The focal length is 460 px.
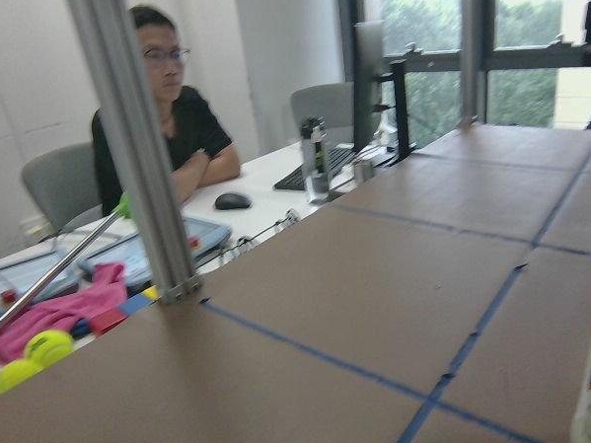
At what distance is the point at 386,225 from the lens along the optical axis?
844 mm

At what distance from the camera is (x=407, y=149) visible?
55.42 inches

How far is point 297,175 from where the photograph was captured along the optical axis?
145.4 centimetres

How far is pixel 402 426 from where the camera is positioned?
0.427m

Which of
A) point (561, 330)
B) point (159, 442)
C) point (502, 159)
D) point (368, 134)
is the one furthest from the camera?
point (368, 134)

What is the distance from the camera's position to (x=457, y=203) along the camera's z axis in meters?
0.910

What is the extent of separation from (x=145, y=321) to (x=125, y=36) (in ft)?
1.198

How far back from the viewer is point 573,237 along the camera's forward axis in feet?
2.421

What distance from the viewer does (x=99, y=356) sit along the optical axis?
0.564 meters

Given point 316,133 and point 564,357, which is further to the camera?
point 316,133

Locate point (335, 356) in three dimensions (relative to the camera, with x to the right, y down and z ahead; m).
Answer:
(0.047, 0.156, 0.526)

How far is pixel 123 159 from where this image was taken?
1.911 feet

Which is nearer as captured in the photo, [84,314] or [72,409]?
[72,409]

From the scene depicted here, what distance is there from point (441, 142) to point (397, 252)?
2.333 ft

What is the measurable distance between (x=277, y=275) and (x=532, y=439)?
40.5 centimetres

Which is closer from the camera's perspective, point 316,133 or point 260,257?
point 260,257

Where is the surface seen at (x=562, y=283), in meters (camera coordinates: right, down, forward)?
(0.361, 0.084, 0.619)

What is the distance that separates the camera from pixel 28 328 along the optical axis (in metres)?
0.804

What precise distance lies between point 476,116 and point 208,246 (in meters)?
0.961

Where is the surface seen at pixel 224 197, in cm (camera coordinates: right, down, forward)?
(-19.8, -6.6, 128.2)

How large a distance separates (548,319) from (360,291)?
23.4cm

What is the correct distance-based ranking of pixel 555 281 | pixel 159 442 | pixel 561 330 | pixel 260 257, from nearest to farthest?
pixel 159 442
pixel 561 330
pixel 555 281
pixel 260 257

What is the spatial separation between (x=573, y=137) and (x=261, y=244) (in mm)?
972
